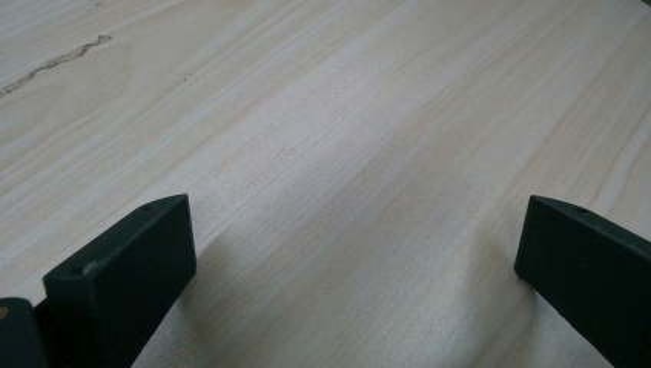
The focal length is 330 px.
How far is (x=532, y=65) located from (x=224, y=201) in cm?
13.5

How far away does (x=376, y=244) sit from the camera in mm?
104

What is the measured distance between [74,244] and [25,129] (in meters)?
0.055

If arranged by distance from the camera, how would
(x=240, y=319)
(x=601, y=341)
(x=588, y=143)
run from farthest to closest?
(x=588, y=143)
(x=240, y=319)
(x=601, y=341)

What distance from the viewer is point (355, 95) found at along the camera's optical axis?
13.0cm

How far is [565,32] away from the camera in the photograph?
0.480 feet

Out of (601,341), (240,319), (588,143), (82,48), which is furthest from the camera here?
(82,48)

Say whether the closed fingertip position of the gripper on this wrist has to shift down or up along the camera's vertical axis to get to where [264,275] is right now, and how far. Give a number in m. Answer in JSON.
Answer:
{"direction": "down", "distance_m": 0.021}

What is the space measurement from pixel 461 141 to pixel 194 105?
0.334 feet

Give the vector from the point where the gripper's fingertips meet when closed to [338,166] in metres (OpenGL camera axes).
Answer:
(-0.006, 0.013, -0.004)

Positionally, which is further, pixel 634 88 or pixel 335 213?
pixel 634 88

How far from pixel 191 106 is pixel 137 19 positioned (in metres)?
0.062

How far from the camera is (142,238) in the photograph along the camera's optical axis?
2.50 inches

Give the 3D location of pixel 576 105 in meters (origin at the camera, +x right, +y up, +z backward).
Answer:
(0.098, 0.031, -0.128)

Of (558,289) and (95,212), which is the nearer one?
(558,289)

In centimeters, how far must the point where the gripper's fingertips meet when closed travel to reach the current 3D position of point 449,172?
3.4

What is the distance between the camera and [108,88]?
13.3cm

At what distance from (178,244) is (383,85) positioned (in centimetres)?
9.7

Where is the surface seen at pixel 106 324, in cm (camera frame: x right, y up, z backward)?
(-3.6, -2.3, -5.5)

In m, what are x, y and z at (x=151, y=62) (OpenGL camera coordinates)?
(-0.073, 0.051, -0.139)

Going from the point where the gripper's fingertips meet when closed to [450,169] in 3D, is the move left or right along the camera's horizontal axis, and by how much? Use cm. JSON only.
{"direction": "right", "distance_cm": 3.3}

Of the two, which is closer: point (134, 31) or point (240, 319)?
point (240, 319)

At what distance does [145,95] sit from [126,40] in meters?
0.035

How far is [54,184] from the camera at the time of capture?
114 mm

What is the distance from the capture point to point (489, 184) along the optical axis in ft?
0.370

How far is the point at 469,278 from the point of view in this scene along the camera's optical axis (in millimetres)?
99

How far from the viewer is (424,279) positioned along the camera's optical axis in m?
0.099
